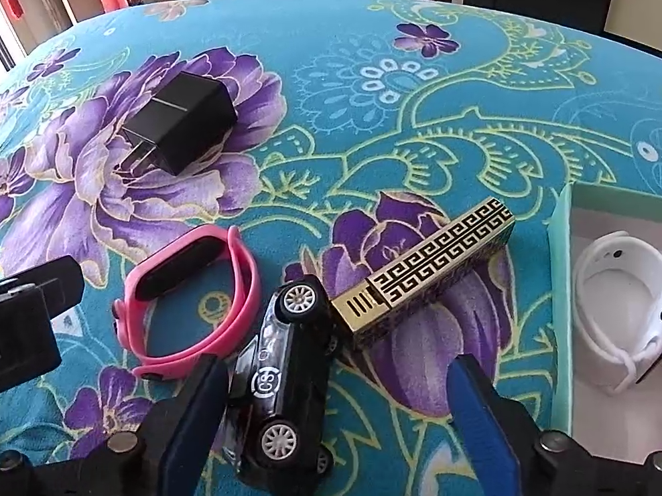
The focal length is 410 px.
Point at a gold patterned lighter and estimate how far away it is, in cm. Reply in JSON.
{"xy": [408, 282], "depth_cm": 13.7}
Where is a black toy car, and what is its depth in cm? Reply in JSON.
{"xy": [274, 419], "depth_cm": 10.3}
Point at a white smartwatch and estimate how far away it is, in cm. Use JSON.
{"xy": [616, 367], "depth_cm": 10.6}
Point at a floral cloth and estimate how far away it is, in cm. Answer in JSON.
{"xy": [386, 114], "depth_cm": 20.5}
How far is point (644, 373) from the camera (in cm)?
10.5
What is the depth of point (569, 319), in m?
0.110
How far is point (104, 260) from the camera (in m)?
0.175
